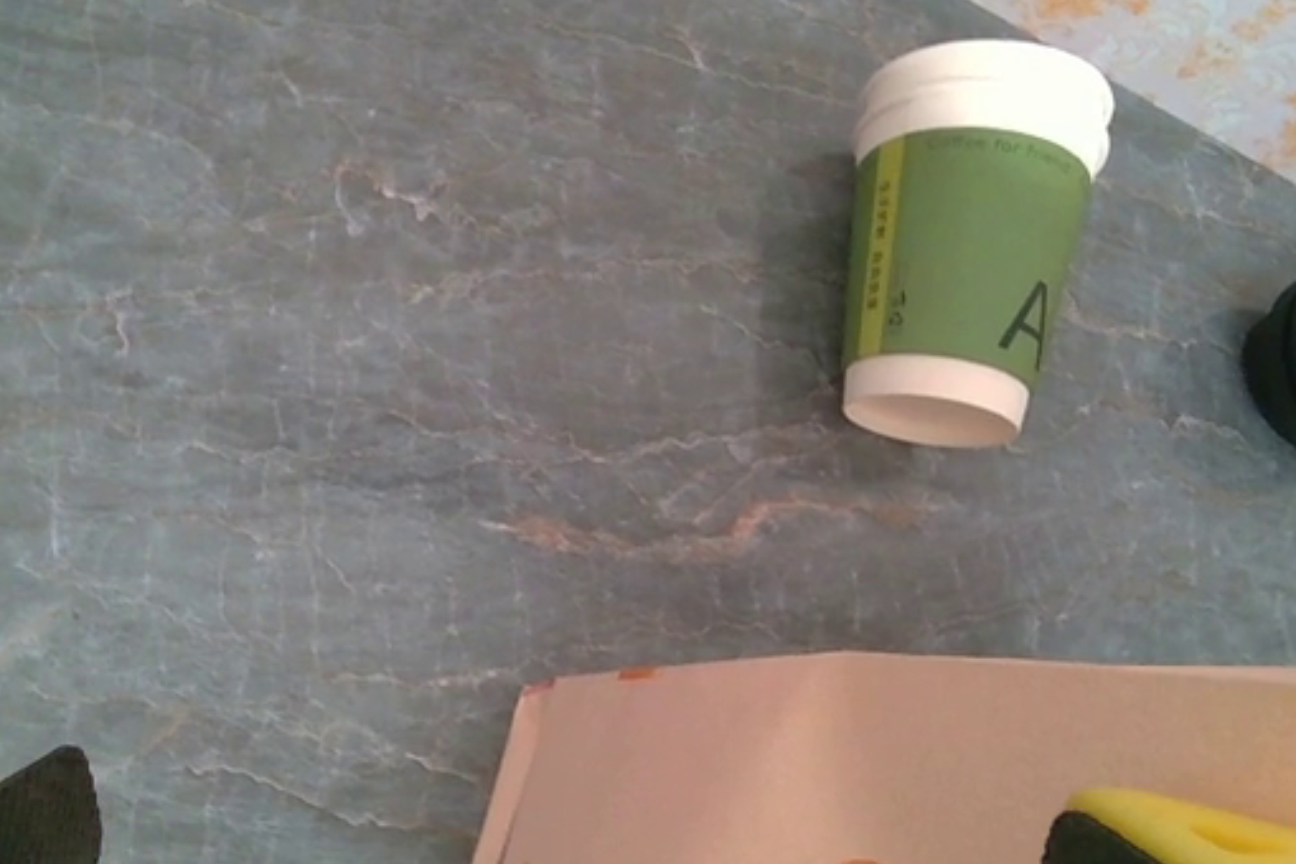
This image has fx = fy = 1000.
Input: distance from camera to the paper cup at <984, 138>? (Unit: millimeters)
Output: around 338 millimeters
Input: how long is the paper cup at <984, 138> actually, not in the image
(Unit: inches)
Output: around 5.6 inches
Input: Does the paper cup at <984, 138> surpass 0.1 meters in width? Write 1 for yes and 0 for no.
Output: 0
